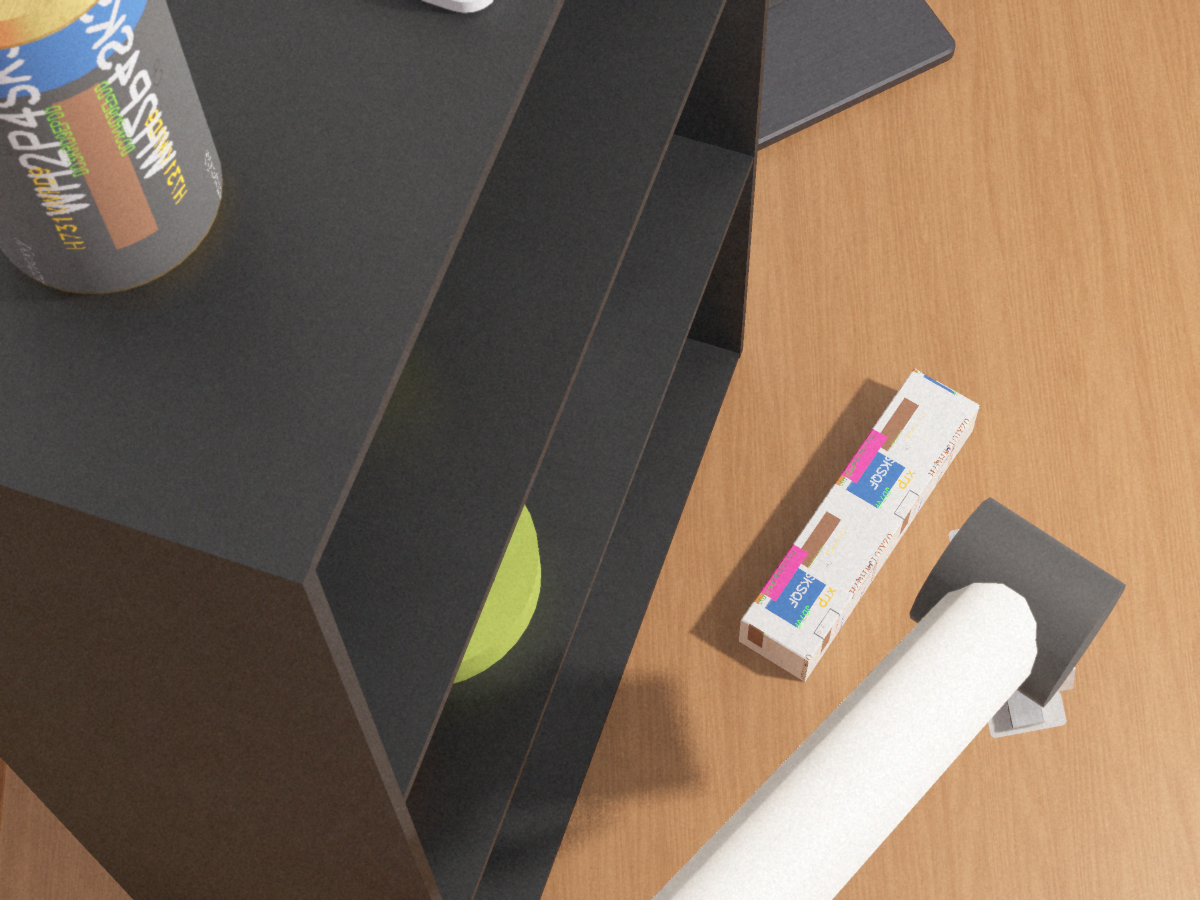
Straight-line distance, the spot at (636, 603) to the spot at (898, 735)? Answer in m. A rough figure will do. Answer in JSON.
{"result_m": 0.6}

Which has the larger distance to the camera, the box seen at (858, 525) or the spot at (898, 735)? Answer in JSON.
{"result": "box seen at (858, 525)"}

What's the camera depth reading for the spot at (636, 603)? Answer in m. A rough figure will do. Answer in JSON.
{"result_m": 1.3}

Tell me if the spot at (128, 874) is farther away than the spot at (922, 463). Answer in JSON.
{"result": false}

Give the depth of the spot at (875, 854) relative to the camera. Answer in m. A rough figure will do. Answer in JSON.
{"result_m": 1.2}

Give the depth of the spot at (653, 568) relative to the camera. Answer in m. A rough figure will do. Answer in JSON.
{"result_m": 1.3}

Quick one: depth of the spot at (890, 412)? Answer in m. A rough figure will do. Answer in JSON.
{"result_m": 1.3}

